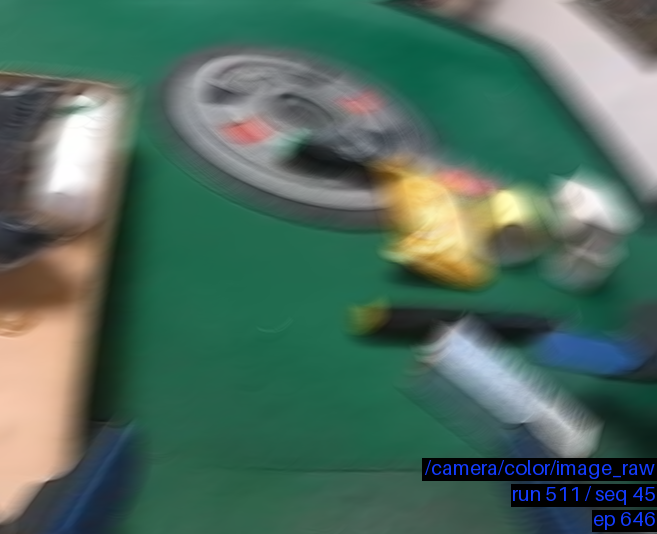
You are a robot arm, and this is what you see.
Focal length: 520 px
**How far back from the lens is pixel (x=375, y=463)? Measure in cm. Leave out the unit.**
21.1

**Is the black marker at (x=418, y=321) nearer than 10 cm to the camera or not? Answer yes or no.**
no

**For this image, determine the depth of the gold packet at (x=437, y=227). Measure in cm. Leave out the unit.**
29.7

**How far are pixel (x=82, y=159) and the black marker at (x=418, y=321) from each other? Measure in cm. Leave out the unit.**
18.5

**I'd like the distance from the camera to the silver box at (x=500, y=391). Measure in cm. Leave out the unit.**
22.6

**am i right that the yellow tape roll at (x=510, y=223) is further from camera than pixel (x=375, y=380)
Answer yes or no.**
yes

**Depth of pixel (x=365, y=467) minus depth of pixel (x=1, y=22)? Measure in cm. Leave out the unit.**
-12.9

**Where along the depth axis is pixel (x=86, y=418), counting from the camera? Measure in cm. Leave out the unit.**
17.8

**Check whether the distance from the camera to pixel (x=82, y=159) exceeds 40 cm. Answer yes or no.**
no

